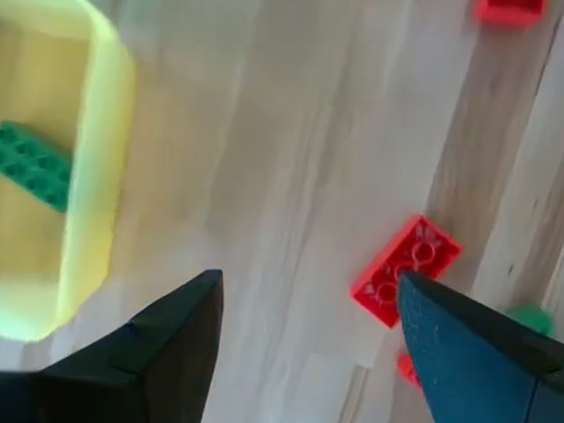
If the gripper has to reach the yellow bin near <91, 151>, which way should it move vertically in the image, up or down? -> Up
Give the sideways direction in the photo in which the green block near <27, 166> must be moved to align with the gripper. -> Right
What's the sideways direction that gets the gripper clear of the yellow bin near <91, 151>? -> Right
